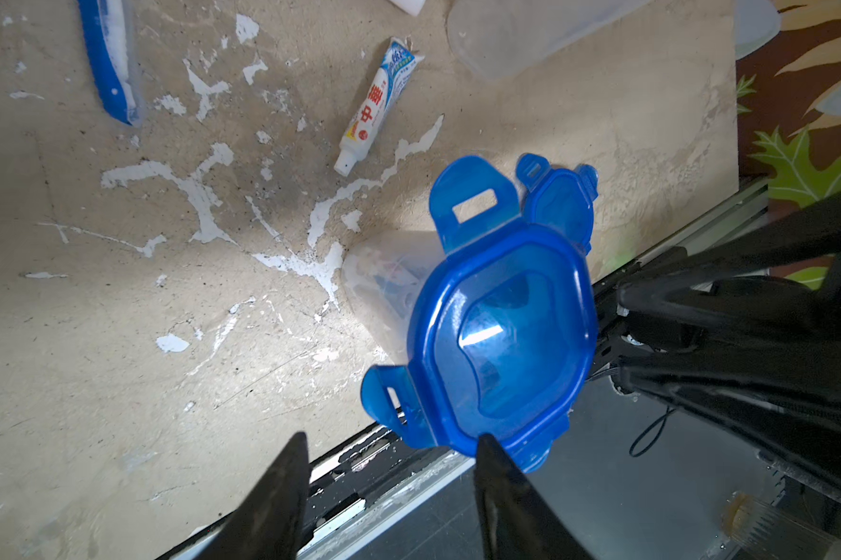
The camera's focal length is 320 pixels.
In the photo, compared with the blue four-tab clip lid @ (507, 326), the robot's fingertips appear lower.
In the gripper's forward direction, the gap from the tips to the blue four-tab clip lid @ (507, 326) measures 3 centimeters.
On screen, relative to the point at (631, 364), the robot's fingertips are lower.
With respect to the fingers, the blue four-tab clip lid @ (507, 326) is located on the right.
